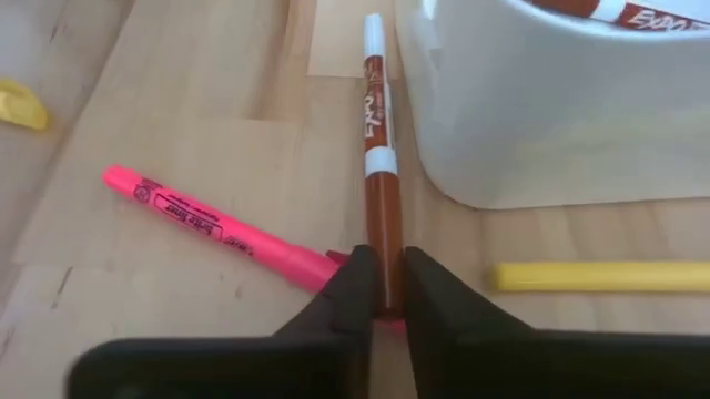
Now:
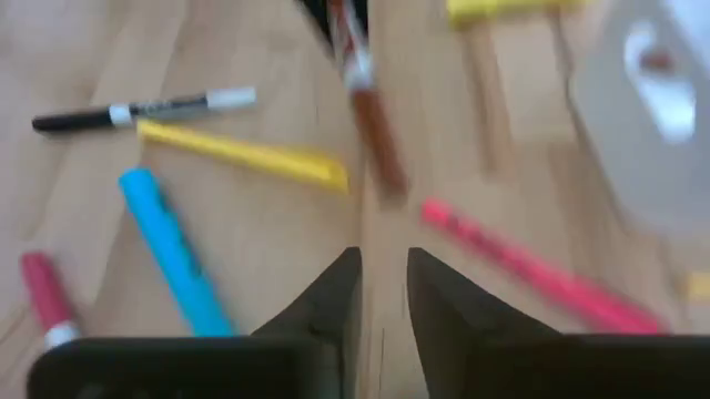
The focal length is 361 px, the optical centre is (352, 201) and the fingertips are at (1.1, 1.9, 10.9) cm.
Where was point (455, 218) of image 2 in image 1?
[147, 185]
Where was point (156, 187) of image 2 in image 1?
out of view
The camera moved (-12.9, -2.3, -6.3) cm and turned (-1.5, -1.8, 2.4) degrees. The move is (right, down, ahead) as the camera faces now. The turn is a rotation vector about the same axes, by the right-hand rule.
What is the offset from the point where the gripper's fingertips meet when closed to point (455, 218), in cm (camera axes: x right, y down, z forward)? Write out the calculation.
Same point in image 1: (147, 185)
Lens distortion: small
Without the rotation = (147, 185) rotated by (1.5, 1.8, -2.4) degrees = (161, 184)
Parallax in x = 161 - 455 = -294 px
Pixels from centre = 161 - 352 = -191 px
Depth = (focal length * move right - pixels from centre * move ahead) / parallax = (361 * (-12.9) - (-191) * (-6.3)) / (-294) = (-4656.9 - 1203.3) / (-294) = -5860.2 / (-294) = 19.9 cm
Right of the camera = (x - centre x) * depth / focal length = (455 - 352) * 19.9 / 361 = 5.7 cm
Down from the camera = (y - centre y) * depth / focal length = (218 - 201) * 19.9 / 361 = 0.9 cm
Offset = (right, down, depth) - fingertips = (5.7, 0.9, 19.9) - (1.1, 1.9, 10.9) = (4.6, -1.0, 9.0) cm
Is that point where the fingertips would close? no
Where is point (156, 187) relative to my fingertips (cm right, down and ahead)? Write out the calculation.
Same point in image 1: out of view, so can't triangulate
Depth ~ 19.3 cm
Right of the camera = (x - centre x) * depth / focal length = (156 - 352) * 19.3 / 361 = -10.5 cm
Down from the camera = (y - centre y) * depth / focal length = (187 - 201) * 19.3 / 361 = -0.7 cm
Offset = (right, down, depth) - fingertips = (-10.5, -0.7, 19.3) - (1.1, 1.9, 10.9) = (-11.6, -2.6, 8.4) cm
Is that point where the fingertips would close? no
